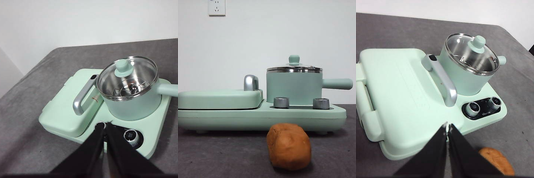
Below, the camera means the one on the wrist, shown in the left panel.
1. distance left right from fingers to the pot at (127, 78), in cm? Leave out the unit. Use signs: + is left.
-5.8
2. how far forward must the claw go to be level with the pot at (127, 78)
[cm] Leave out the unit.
29.5
